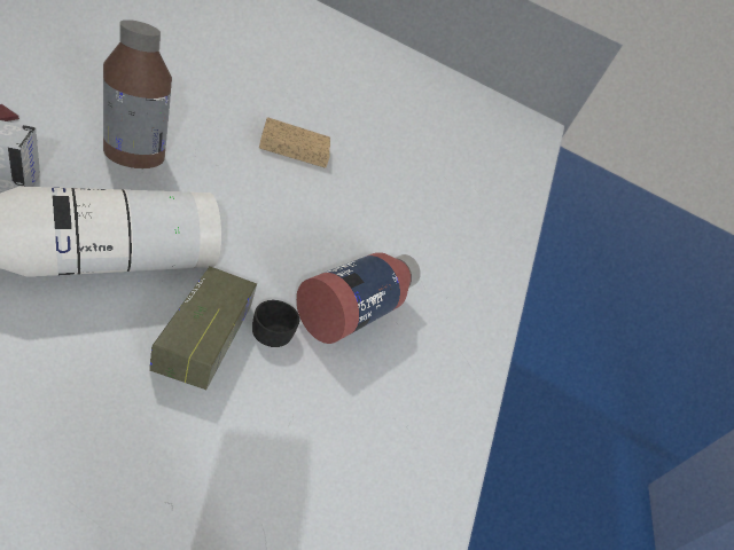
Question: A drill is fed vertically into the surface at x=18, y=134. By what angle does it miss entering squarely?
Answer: 0 degrees

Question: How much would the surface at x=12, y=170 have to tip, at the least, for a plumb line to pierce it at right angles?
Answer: 90 degrees

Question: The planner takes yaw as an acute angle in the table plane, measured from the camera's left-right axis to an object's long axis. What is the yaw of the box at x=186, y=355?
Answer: 81 degrees

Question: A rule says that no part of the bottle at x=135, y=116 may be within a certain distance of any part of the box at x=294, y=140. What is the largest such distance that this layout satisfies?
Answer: 0.11 m

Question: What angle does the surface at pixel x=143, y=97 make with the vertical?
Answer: 1 degree

